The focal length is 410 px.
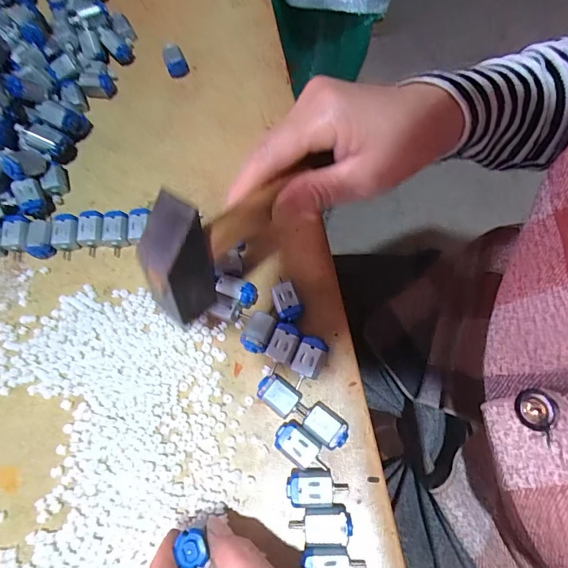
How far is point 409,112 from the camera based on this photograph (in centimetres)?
23.7

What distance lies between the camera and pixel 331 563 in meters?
0.229

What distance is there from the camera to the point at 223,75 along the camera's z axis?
0.384 meters

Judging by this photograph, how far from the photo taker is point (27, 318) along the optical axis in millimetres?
305

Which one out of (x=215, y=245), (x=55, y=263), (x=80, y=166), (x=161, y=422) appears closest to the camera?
(x=215, y=245)

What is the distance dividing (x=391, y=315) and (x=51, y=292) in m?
0.296

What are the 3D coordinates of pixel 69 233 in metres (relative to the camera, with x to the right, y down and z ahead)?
(-0.164, -0.039, 0.316)

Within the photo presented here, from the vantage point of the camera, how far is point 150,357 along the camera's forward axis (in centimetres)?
29.0

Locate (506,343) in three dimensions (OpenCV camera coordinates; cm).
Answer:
(15.0, 4.0, 27.7)

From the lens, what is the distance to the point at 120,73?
0.397 meters

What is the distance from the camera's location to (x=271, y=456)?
0.864 feet

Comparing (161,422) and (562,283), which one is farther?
(161,422)

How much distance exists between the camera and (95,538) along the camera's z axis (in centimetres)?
24.9

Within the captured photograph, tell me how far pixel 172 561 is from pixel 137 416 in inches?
3.66

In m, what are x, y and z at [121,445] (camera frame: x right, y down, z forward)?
(-0.105, 0.105, 0.268)

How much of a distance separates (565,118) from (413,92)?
0.466 feet

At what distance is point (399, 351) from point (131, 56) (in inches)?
15.28

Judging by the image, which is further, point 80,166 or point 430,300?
point 430,300

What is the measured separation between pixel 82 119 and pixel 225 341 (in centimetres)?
24.2

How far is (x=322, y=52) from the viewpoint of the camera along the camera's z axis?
1.736ft

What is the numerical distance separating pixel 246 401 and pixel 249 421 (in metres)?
0.013

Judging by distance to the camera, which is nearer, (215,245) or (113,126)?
(215,245)

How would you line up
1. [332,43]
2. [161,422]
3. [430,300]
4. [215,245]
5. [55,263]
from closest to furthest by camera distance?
1. [215,245]
2. [161,422]
3. [55,263]
4. [430,300]
5. [332,43]
